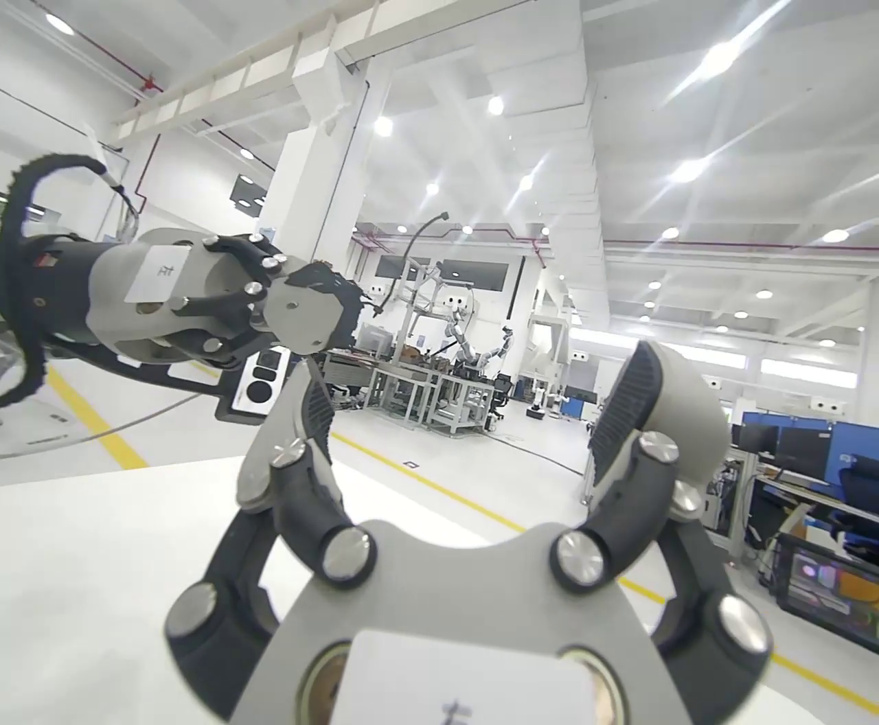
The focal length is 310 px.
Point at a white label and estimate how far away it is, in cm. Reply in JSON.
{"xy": [398, 678], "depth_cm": 5.3}
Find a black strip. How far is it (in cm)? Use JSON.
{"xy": [523, 257], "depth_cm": 686.5}
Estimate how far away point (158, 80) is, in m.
5.508
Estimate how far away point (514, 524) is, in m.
2.262
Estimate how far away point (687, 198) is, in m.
4.856
